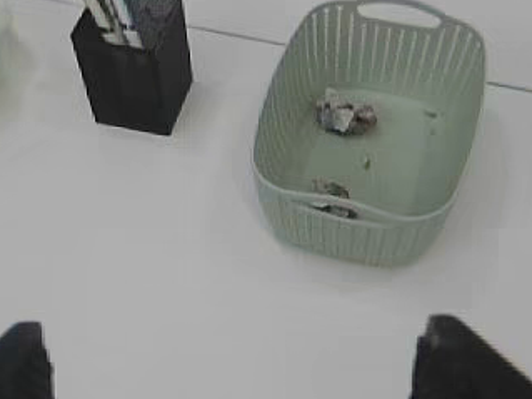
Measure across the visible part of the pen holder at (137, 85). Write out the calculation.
Physical size ≈ 9.5 cm
Opposite edges: (81, 69), (188, 54)
Size in pixels = √((188 − 81)² + (69 − 54)²) = 108 px
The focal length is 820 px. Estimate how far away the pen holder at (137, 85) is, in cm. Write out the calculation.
Depth = focal length × physical size / size in pixels = 820 × 9.5 / 108 = 72.1 cm
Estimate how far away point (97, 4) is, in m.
0.654
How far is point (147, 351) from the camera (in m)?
0.597
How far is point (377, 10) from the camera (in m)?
0.803
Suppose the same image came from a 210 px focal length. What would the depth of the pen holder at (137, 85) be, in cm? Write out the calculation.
Depth = focal length × physical size / size in pixels = 210 × 9.5 / 108 = 18.5 cm
